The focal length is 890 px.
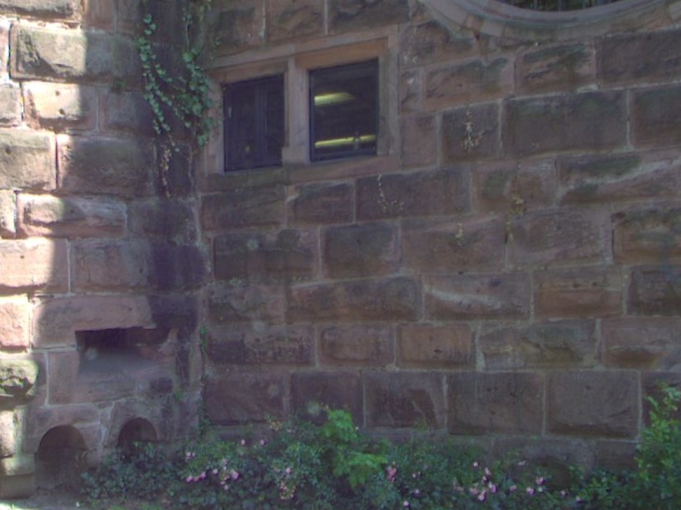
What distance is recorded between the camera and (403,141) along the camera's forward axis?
7.46 m

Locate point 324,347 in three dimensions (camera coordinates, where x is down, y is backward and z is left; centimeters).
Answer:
(75, -757, 14)

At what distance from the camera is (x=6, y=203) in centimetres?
673

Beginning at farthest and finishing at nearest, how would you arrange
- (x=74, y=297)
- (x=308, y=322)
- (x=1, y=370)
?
(x=308, y=322) → (x=74, y=297) → (x=1, y=370)

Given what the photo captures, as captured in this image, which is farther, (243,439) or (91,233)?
(243,439)

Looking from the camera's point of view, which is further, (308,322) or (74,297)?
(308,322)

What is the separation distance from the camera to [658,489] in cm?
573

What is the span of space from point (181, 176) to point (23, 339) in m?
2.04

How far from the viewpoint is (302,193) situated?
778cm

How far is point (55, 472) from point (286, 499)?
96.0 inches

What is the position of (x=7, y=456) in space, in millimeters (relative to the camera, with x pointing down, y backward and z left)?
(1506, -6587, 2607)

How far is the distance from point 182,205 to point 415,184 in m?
2.03

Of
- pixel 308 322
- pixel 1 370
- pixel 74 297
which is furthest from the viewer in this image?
pixel 308 322

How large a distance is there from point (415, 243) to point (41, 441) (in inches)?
133

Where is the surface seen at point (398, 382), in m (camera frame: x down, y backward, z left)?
(0.99, -7.33, -0.45)

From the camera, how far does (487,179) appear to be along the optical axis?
720cm

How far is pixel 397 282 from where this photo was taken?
7.40m

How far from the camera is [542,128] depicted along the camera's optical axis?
23.2 feet

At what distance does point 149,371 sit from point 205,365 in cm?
57

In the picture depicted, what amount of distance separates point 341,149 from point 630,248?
2423mm

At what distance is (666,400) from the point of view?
6.63 m

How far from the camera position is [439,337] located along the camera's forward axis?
286 inches
